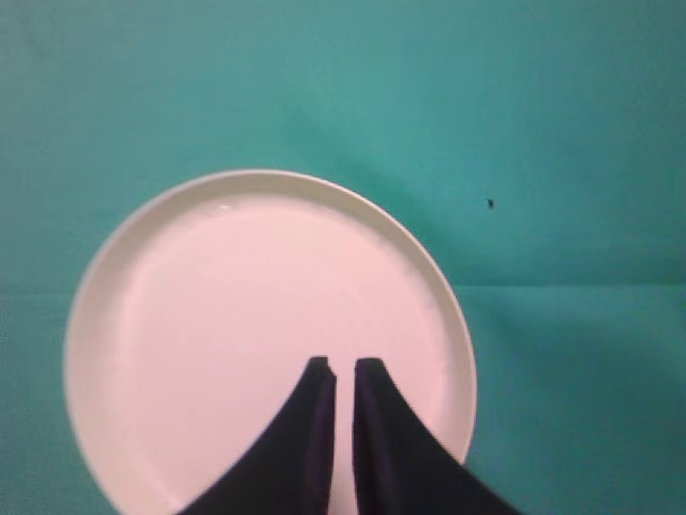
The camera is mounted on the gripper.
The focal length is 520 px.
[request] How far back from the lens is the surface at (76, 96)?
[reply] 10.4 inches
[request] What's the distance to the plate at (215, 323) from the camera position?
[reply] 10.4 inches
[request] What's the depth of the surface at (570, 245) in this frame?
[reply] 9.7 inches
